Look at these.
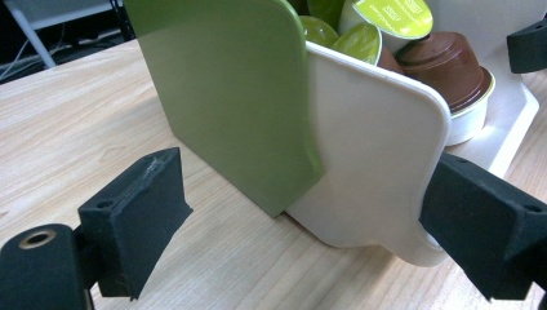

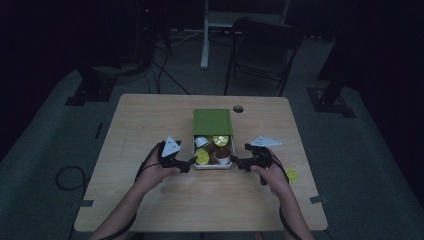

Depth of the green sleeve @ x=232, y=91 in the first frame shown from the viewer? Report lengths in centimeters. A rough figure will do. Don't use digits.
Thirteen centimetres.
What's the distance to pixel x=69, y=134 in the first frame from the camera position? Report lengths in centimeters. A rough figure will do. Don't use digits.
Twenty-four centimetres.
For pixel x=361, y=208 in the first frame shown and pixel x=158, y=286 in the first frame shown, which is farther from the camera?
Pixel x=158, y=286 in the first frame shown.
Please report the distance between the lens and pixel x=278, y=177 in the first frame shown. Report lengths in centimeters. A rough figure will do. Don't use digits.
Fourteen centimetres.
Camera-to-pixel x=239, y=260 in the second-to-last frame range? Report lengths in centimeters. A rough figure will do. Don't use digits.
Sixteen centimetres.
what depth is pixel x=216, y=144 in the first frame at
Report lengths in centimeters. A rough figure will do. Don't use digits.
Eighteen centimetres.
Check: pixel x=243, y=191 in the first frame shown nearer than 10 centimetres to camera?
No.
